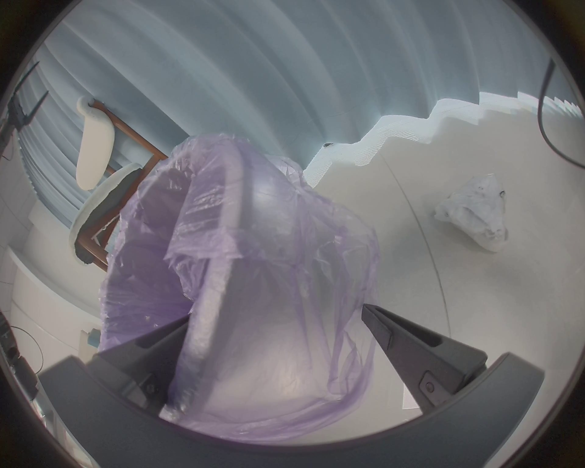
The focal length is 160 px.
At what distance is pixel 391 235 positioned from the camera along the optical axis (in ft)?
0.79

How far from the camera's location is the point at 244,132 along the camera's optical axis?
1.478 feet

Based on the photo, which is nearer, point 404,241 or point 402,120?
point 404,241

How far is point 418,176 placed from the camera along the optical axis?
0.26 metres

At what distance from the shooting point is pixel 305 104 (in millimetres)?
362

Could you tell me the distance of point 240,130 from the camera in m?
0.44

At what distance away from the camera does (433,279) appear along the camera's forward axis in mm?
169

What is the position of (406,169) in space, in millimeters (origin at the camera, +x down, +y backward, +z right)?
(-138, -281, 245)

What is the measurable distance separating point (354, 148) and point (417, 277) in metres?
0.40

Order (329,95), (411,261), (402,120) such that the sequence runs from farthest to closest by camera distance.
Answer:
(402,120), (329,95), (411,261)

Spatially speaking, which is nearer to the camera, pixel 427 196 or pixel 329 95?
pixel 427 196

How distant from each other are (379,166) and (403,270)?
0.831 ft

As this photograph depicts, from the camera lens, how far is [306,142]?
42.5 cm

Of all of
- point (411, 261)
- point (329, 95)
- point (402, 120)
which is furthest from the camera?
point (402, 120)

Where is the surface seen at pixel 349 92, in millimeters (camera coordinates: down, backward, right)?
(-328, -280, 133)

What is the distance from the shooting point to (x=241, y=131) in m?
0.45

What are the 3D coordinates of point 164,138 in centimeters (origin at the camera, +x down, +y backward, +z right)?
(-33.3, -40.8, -44.9)

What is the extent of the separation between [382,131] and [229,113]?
0.47 meters

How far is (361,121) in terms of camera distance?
333mm

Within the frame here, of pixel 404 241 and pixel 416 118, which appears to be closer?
pixel 404 241

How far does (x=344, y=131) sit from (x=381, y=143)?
0.11 m

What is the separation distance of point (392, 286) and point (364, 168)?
286 millimetres

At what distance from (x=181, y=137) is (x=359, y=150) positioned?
1.982ft
